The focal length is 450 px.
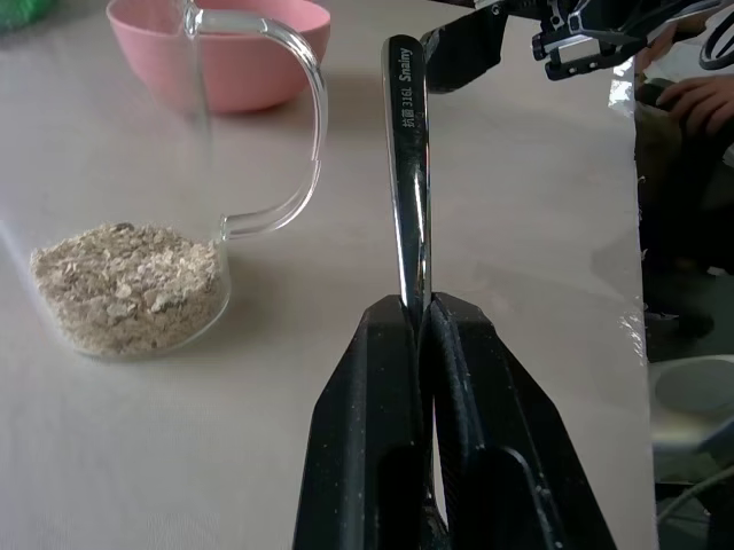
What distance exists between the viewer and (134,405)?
0.432 ft

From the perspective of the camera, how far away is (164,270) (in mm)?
167

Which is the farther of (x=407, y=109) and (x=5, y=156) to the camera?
(x=5, y=156)

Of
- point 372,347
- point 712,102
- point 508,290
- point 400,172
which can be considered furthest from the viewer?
point 712,102

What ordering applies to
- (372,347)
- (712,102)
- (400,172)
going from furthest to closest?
(712,102)
(400,172)
(372,347)

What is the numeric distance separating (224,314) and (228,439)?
0.048m

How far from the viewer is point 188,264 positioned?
174 mm

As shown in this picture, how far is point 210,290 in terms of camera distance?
16.5 centimetres

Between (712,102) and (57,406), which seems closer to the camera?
(57,406)

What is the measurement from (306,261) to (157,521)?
10.5cm

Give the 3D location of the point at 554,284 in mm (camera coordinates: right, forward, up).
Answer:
(82, 197, -4)

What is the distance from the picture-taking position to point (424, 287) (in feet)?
0.303

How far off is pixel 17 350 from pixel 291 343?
85 millimetres

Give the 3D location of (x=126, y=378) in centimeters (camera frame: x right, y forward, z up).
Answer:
(-7.4, 13.7, -3.2)

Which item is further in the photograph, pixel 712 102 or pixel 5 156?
pixel 712 102

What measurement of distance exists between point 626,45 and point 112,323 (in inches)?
8.42

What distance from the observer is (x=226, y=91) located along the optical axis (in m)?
0.259

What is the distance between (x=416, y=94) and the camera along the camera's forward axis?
107 mm

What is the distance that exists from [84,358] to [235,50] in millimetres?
180

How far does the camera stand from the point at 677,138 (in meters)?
0.877

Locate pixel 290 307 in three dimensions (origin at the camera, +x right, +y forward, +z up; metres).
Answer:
(-0.028, 0.166, -0.012)

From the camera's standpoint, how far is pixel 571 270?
206mm

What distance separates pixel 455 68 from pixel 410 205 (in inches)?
4.55
